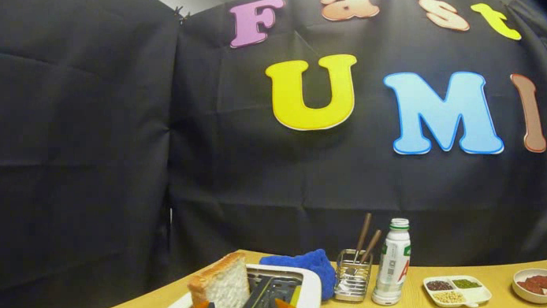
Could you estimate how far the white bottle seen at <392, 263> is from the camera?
410 mm

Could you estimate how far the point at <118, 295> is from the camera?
676 mm

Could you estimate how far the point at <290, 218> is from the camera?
787 mm

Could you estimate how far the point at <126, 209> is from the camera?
798 mm

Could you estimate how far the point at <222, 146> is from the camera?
923 mm

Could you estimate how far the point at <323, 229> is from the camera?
740 mm

